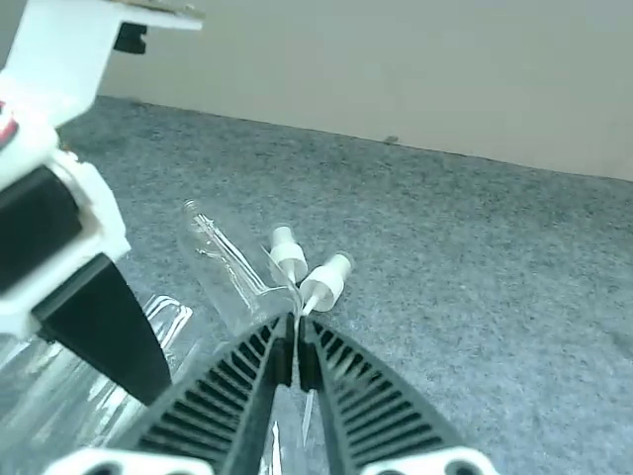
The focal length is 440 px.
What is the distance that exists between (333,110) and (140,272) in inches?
9.58

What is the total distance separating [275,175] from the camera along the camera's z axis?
0.375 metres

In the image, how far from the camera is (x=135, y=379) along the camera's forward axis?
0.492 ft

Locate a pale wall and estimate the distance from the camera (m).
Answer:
(397, 59), 0.394 m

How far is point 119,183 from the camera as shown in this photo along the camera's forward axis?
1.130 feet

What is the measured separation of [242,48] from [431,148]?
202 millimetres

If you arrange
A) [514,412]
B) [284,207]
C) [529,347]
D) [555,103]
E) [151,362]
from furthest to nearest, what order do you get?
[555,103]
[284,207]
[529,347]
[514,412]
[151,362]

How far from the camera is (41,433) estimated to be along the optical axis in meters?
0.196

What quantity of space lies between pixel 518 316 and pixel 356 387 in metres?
0.218

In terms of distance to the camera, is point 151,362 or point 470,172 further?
point 470,172

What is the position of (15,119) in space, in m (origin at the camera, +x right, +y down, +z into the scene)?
(-0.078, -0.030, 0.111)

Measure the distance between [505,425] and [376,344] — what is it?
0.246ft

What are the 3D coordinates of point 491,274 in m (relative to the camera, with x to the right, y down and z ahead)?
(0.113, 0.025, 0.308)

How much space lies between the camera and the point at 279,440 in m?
0.204

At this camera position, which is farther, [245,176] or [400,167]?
[400,167]

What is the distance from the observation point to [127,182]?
0.346 metres

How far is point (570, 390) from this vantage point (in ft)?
0.797

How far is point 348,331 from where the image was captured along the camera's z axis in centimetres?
25.7
